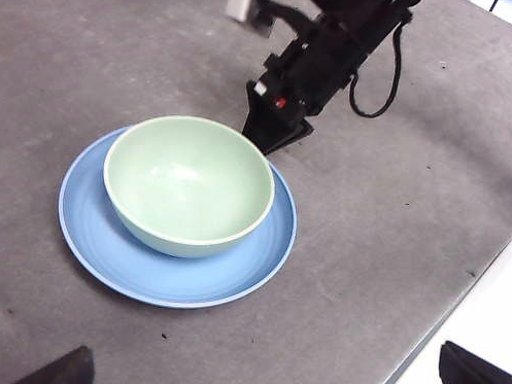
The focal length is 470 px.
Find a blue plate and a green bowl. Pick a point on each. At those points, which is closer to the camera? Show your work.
Blue plate: pixel (159, 279), depth ≈ 41.2 cm
Green bowl: pixel (191, 184), depth ≈ 46.2 cm
Depths: 41.2 < 46.2
Closer: blue plate
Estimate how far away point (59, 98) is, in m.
0.547
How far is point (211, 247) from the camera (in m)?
0.391
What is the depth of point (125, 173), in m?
0.418
